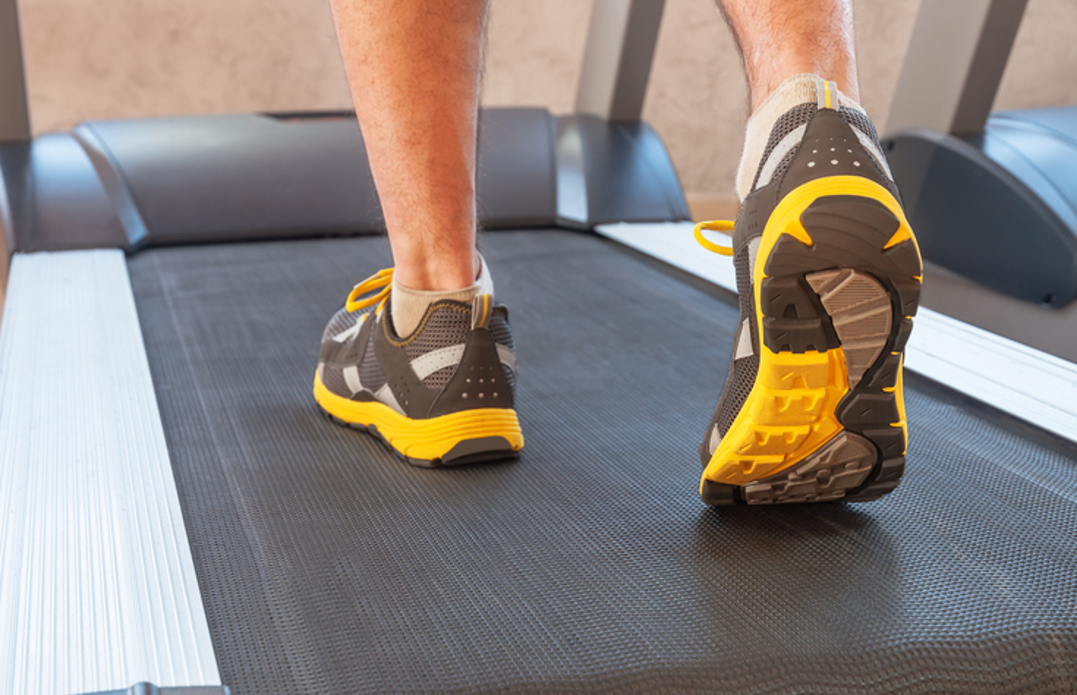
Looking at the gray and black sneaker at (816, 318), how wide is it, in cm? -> roughly 10.6 cm
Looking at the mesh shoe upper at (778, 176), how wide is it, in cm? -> roughly 9.7 cm
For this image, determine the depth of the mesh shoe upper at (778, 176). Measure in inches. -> roughly 32.5 in
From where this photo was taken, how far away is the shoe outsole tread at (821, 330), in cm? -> roughly 81.8 cm
